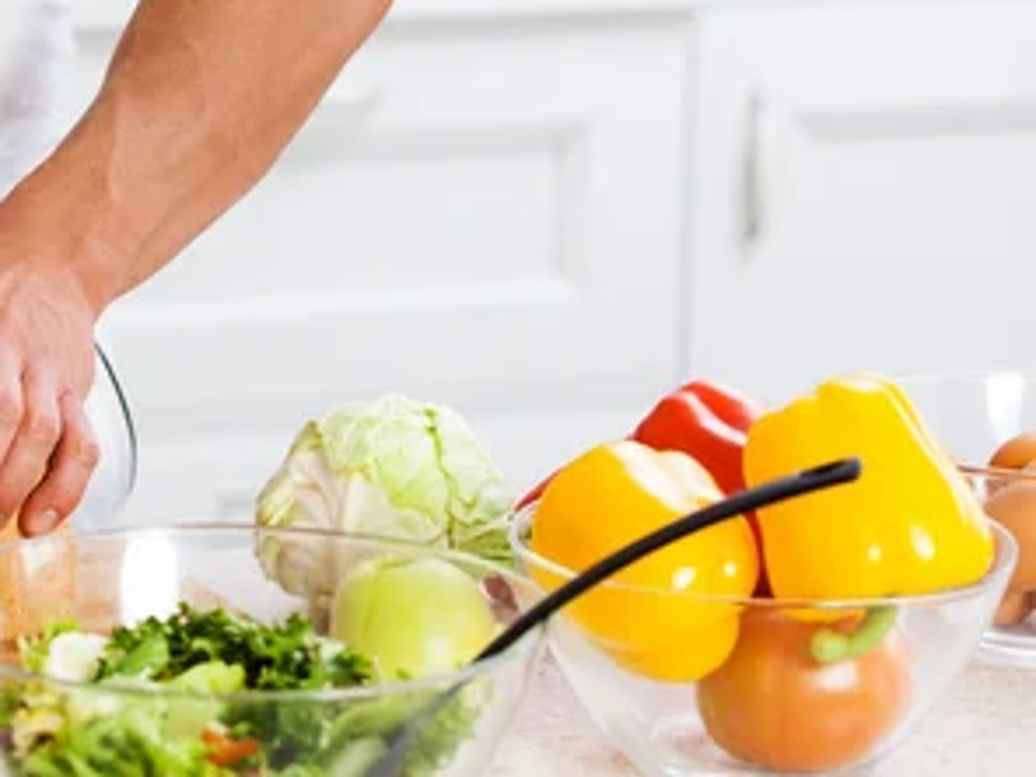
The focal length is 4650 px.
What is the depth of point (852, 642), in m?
1.832
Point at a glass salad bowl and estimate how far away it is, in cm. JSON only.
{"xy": [229, 687], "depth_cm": 172.6}
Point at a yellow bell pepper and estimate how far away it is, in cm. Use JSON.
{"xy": [873, 509], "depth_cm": 184.4}
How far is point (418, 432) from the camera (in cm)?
204.7
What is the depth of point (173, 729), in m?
1.688
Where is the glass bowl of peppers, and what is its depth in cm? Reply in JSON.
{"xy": [768, 586], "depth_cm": 185.8}
